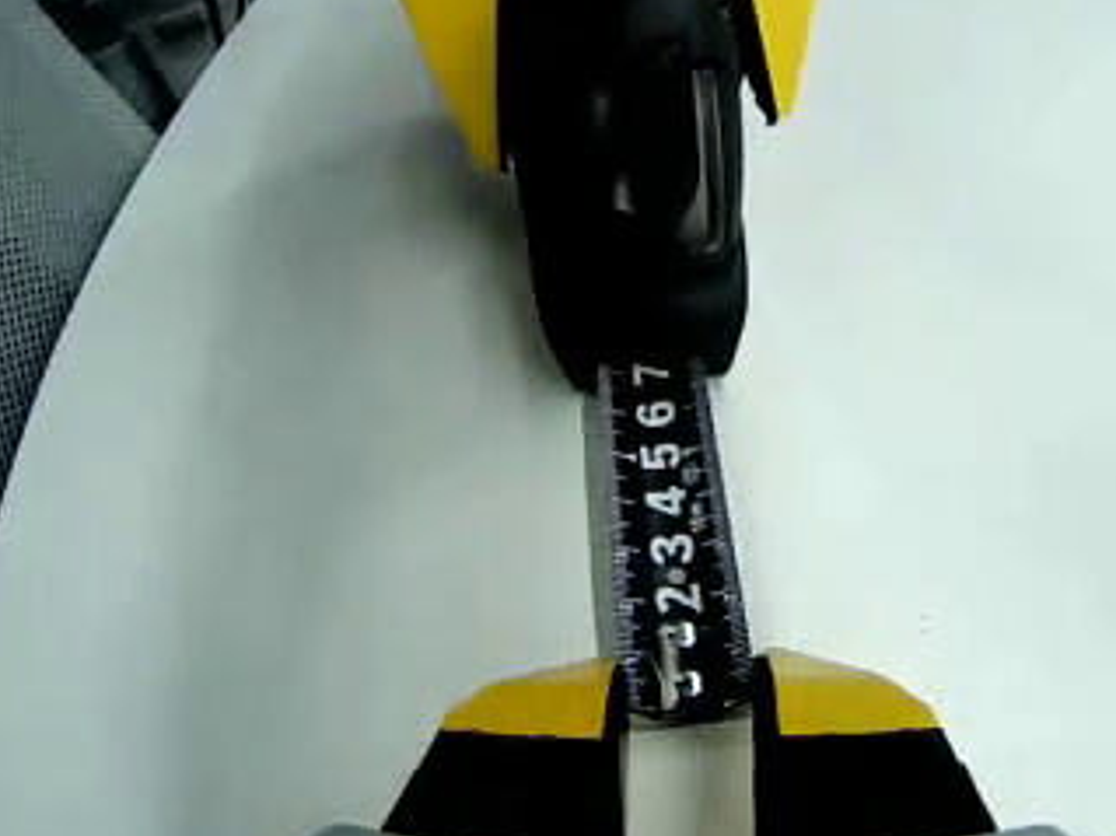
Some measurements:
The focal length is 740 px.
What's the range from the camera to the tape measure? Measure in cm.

Somewhere near 12.7 cm.

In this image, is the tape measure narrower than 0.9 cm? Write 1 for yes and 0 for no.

0

